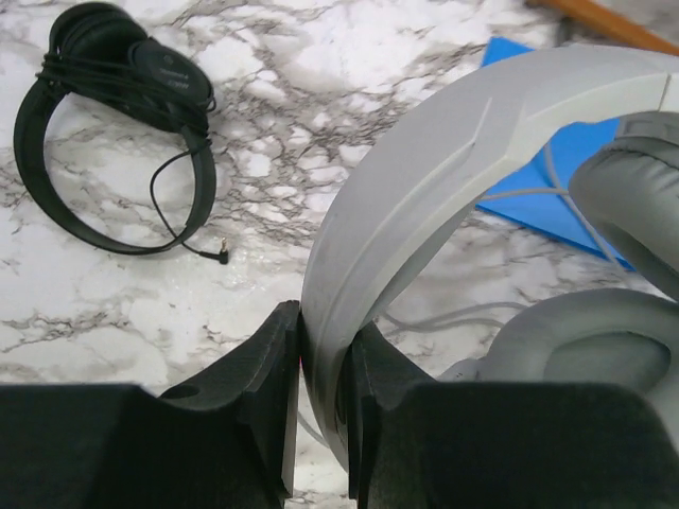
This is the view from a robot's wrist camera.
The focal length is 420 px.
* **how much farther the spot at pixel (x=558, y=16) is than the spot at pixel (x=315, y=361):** 10.7 inches
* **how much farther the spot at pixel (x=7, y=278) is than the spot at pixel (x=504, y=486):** 12.4 inches
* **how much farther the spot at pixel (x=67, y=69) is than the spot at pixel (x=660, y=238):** 6.8 inches
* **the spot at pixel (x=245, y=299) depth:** 14.0 inches
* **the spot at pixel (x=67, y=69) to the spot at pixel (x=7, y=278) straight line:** 7.0 inches
